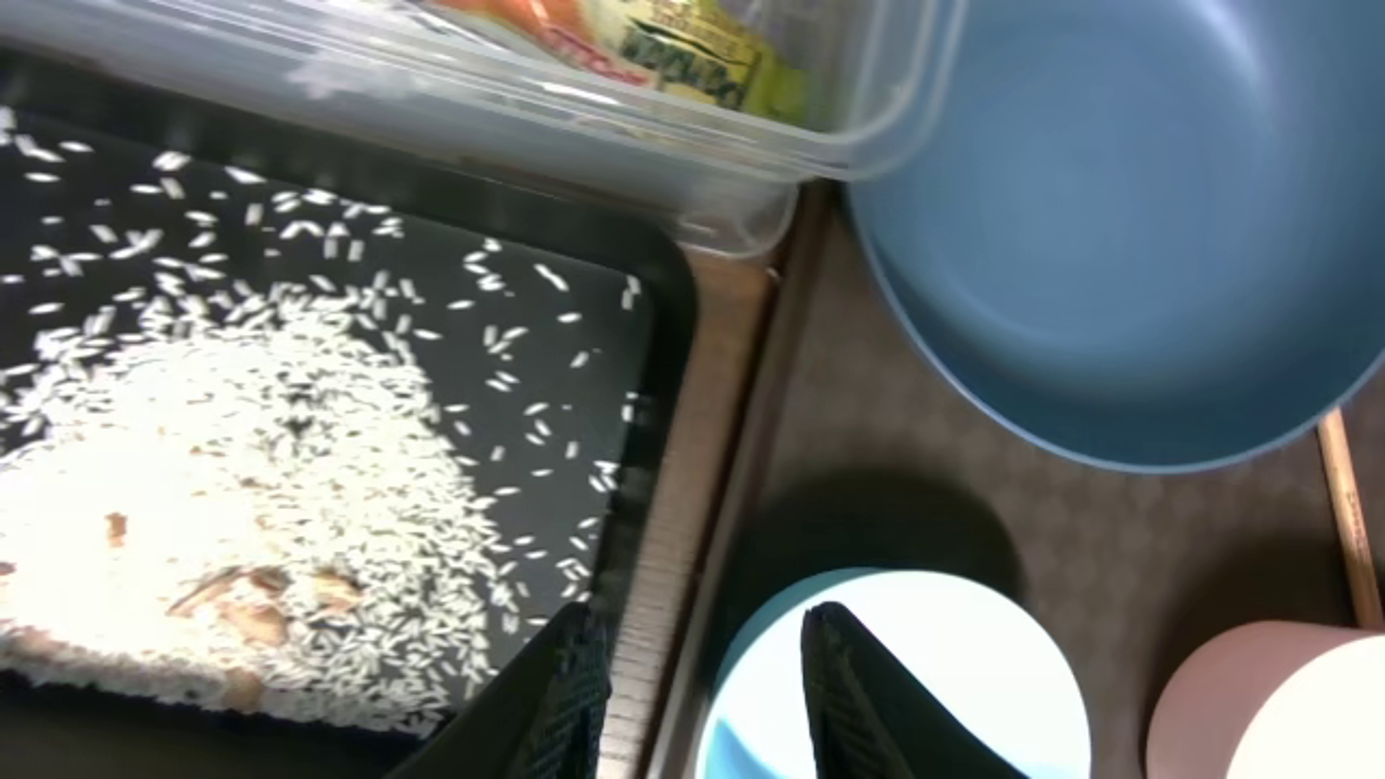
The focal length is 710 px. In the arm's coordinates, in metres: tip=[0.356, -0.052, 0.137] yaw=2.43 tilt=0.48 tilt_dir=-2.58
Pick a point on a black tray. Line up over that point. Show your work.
Black tray: pixel (74, 732)
Where the gripper would land: (632, 494)
Offset right in the picture ≈ -0.167 m
Offset up in the picture ≈ -0.070 m
Picture right, in the arm's axes = (cos(yaw), sin(yaw)) = (cos(2.43), sin(2.43)) = (-0.757, 0.653)
Picture up, in the arm's axes = (-sin(yaw), cos(yaw)) = (-0.653, -0.757)
Move = offset right × picture right + offset up × picture up = -0.167 × (-0.757, 0.653) + (-0.070) × (-0.653, -0.757) = (0.172, -0.056) m
Target = tip + move = (0.356, -0.052) + (0.172, -0.056) = (0.528, -0.108) m
Length of the move = √(0.172² + (-0.056)²) = 0.181 m
Lined up before the move (within 0.02 m)? 0.181 ≥ 0.02, so no
